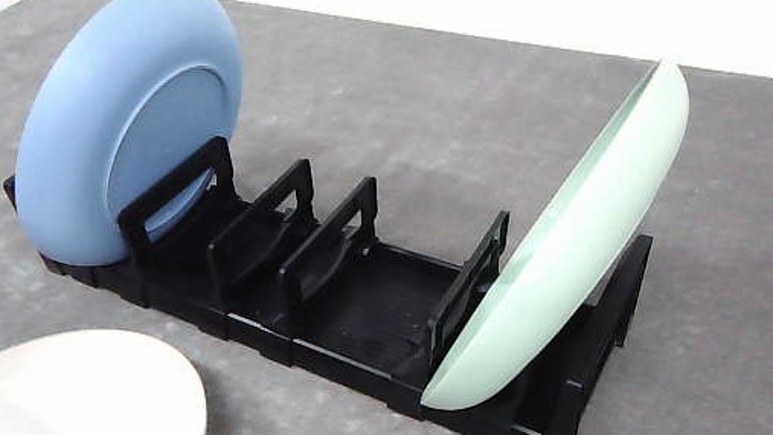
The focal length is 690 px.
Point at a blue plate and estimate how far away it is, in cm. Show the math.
Location: (144, 84)
Endpoints: (26, 230), (220, 7)
Size in the image = sqrt((220 - 26)^2 + (230 - 7)^2) = 296 px
Real size ≈ 17.9 cm
Depth = focal length * real size / size in the image = 690 * 17.9 / 296 = 41.7 cm
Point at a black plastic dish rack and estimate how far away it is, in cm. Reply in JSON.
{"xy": [343, 306], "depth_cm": 46.1}
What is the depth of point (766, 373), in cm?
40.2
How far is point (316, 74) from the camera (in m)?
0.707
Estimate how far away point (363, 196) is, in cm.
44.0
